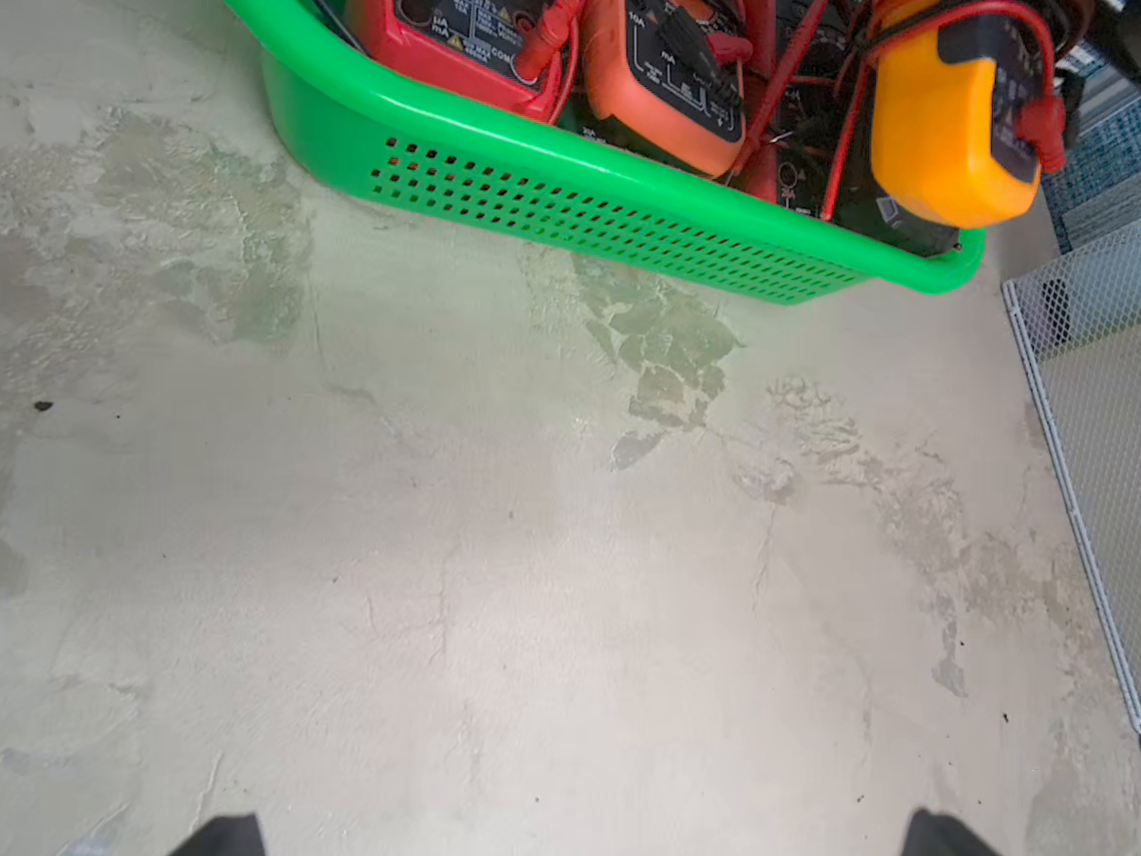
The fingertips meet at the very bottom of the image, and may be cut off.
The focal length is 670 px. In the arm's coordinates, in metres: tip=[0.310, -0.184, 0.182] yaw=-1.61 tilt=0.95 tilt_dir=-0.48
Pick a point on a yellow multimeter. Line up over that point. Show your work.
Yellow multimeter: at (954, 157)
Spot straight below the gripper: (340, 785)
Error right in the image ~ 0.110 m
Error up in the image ~ 0.155 m
Image right, in the arm's axes = (cos(yaw), sin(yaw)) = (cos(-1.61), sin(-1.61)) = (-0.039, -0.999)
Image up, in the arm's axes = (-sin(yaw), cos(yaw)) = (0.999, -0.039)
Move = error right * image right + error up * image up = 0.110 * (-0.039, -0.999) + 0.155 * (0.999, -0.039) = (0.151, -0.116) m
Goal = tip + move = (0.310, -0.184) + (0.151, -0.116) = (0.461, -0.300) m
Distance to move = sqrt(0.151**2 + (-0.116)**2) = 0.190 m
Lined up already (within 0.02 m)? 0.190 >= 0.02, so no
